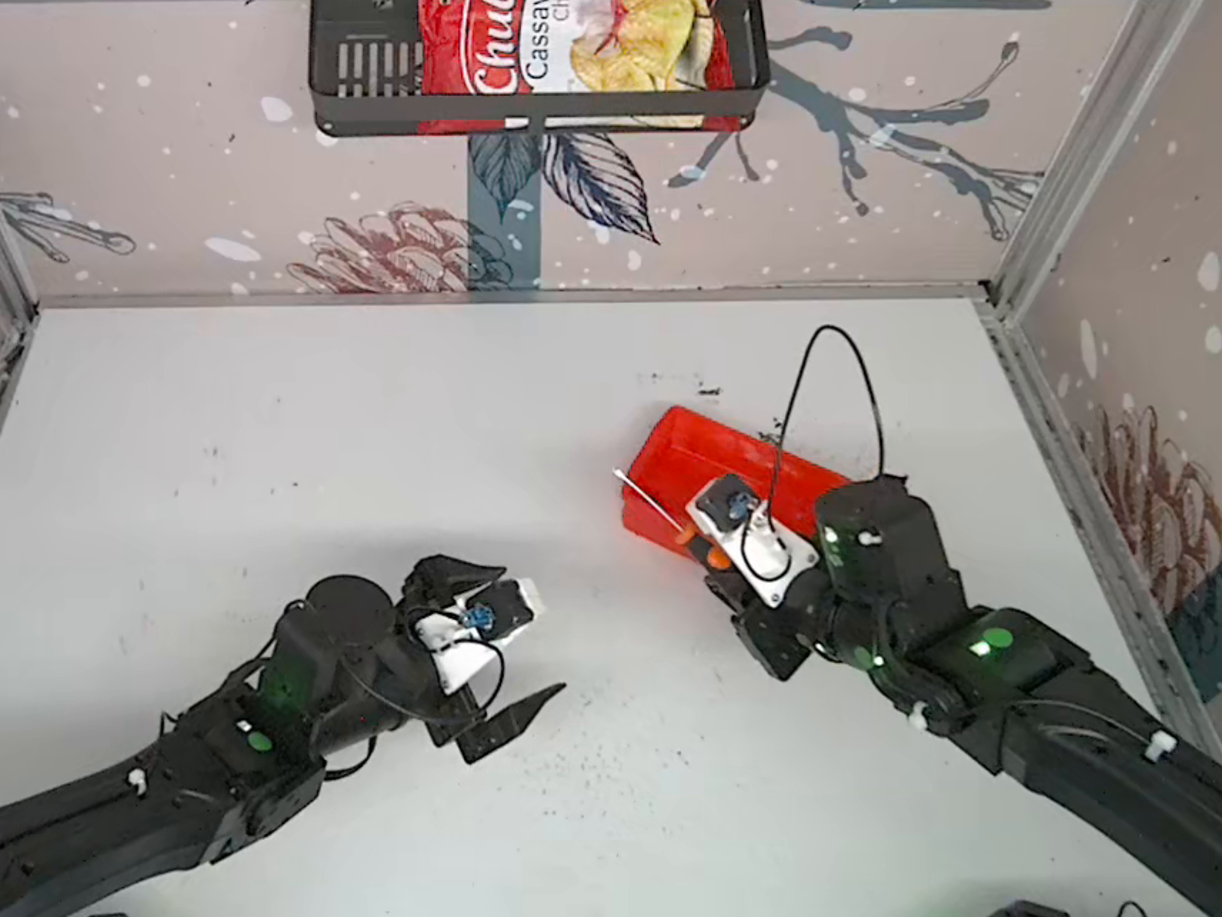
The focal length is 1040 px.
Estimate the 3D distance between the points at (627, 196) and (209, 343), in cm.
51.4
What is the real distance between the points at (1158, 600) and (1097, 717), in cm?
60.2
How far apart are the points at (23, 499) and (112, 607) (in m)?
0.177
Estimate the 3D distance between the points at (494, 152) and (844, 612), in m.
0.646
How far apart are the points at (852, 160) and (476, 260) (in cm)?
43.8
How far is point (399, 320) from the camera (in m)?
1.264
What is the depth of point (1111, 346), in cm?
108.9
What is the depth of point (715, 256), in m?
1.235
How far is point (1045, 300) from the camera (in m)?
1.232
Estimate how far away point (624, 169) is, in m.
1.157
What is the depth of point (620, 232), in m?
1.221
